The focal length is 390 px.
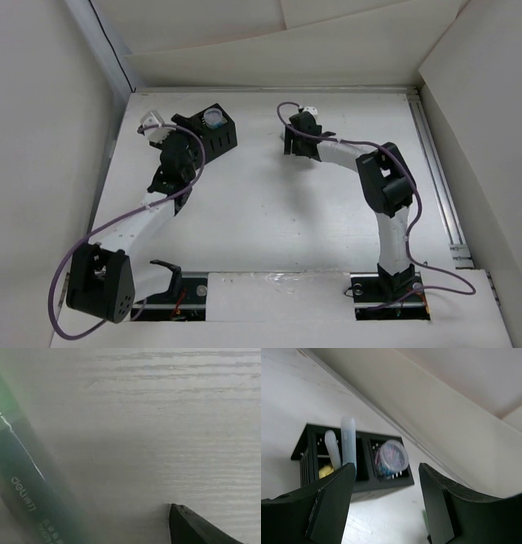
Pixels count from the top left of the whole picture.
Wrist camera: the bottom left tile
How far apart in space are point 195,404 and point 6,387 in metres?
0.07

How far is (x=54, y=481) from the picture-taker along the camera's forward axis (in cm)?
14.9

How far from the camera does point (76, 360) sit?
14.9 cm

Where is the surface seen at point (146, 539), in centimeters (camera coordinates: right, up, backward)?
(0.6, -3.7, -15.4)

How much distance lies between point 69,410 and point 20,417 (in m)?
0.02

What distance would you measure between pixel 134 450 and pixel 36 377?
0.05m

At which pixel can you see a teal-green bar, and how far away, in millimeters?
[5,452], 146 millimeters

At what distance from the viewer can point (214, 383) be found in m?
0.15

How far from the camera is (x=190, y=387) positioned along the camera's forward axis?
0.494 ft

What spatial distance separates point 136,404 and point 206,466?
0.04 metres

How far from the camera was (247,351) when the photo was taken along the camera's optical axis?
0.15m

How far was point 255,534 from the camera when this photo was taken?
15.5 cm

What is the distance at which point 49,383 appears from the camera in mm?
149

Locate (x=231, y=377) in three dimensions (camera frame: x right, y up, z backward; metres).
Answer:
(0.038, 0.026, -0.151)

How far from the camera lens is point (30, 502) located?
0.14m
